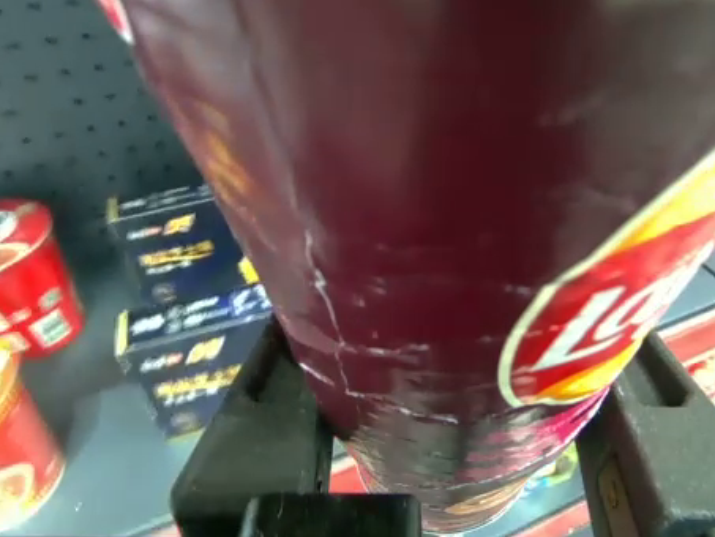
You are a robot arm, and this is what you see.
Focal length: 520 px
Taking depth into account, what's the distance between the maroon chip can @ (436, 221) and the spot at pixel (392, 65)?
13 mm
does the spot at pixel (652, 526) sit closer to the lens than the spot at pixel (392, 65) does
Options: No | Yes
No
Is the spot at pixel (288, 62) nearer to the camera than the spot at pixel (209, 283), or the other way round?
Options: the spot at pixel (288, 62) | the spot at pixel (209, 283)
the spot at pixel (288, 62)
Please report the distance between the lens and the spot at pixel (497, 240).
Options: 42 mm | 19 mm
42 mm
